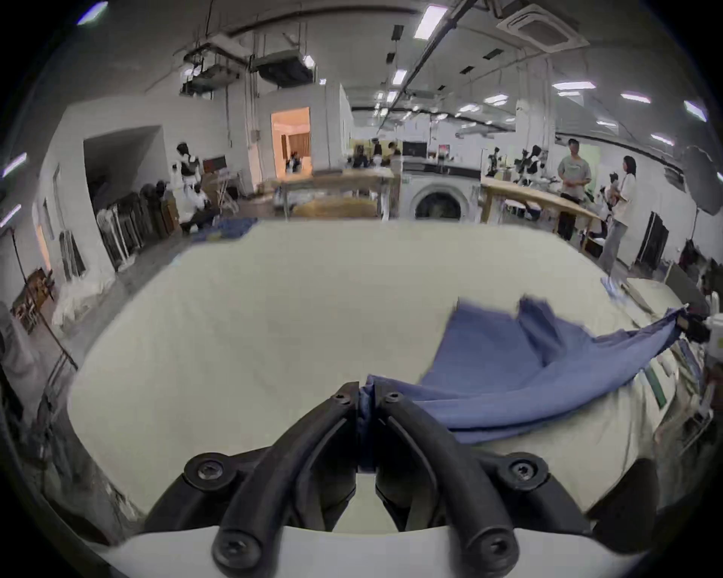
<question>depth from camera for the surface at x=491, y=359
[inches] Round it.</question>
<answer>12 inches</answer>
<question>Estimate how far from the lens the surface at x=335, y=327 is. [inches] Round it.</question>
<answer>15 inches</answer>
<question>Is the surface at x=274, y=235 at less than 60 inches from the camera? Yes or no?</question>
<answer>yes</answer>
<question>Distance of the surface at x=428, y=200 from the lens? [inches] Round it.</question>
<answer>53 inches</answer>
<question>What distance separates the surface at x=385, y=378 from the camera? [inches] Round it.</question>
<answer>11 inches</answer>
<question>Checking: how far is the surface at x=273, y=312 from my camera right now? [inches] Round it.</question>
<answer>17 inches</answer>
